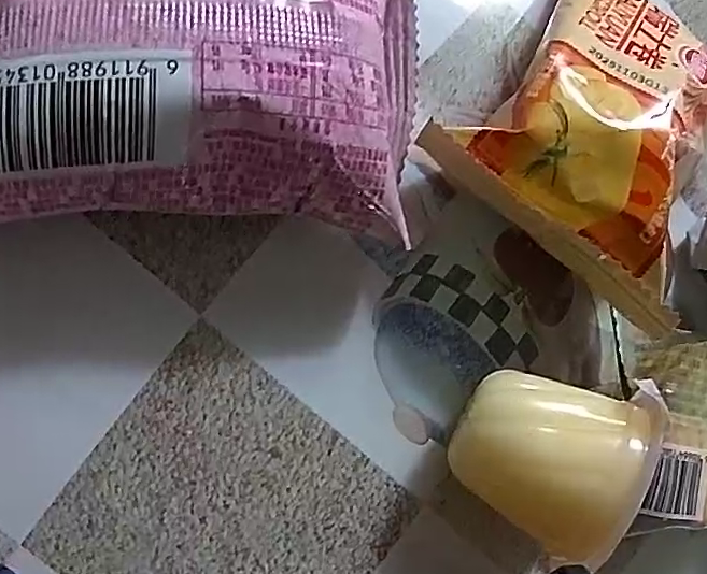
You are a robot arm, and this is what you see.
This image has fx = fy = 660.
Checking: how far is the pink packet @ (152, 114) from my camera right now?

Around 4.0 inches.

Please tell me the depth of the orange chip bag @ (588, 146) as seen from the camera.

Around 5.2 inches.

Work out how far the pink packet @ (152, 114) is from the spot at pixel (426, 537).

Around 4.2 inches.

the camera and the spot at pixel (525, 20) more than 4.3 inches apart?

Yes.

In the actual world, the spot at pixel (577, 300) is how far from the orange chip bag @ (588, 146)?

Around 1.9 inches.

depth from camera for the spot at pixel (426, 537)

Around 5.7 inches.

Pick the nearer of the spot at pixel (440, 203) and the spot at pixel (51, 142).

The spot at pixel (51, 142).

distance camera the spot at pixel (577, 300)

Around 6.5 inches.

